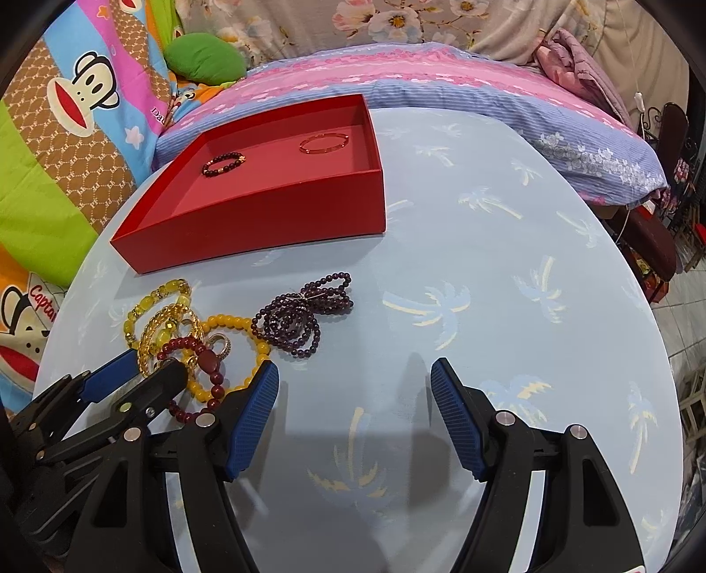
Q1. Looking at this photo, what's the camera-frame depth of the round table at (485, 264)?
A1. ~16.3 centimeters

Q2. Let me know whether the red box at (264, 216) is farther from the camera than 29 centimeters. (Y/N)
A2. N

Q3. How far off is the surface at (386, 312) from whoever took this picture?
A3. ~15.4 centimeters

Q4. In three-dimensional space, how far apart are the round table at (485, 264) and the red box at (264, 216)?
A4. ~14.8 centimeters

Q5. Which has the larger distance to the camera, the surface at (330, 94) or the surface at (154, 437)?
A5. the surface at (330, 94)

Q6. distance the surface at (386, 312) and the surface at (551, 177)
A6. ~24.9 centimeters

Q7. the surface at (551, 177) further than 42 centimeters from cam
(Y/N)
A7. N

